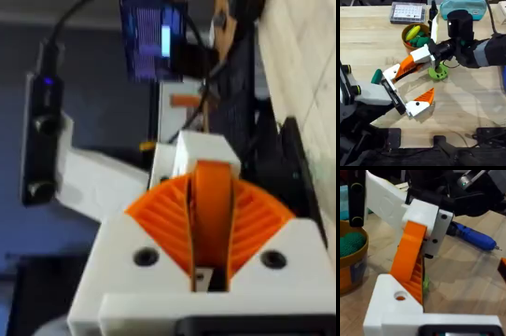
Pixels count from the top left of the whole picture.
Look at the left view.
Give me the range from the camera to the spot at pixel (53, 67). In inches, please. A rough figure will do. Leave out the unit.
12

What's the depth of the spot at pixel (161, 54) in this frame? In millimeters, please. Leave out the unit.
1843

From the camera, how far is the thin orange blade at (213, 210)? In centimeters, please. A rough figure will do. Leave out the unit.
15

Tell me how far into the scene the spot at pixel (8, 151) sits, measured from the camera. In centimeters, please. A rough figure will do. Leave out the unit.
210

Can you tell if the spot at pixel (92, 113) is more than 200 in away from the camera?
No.

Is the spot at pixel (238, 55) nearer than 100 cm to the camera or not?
Yes.

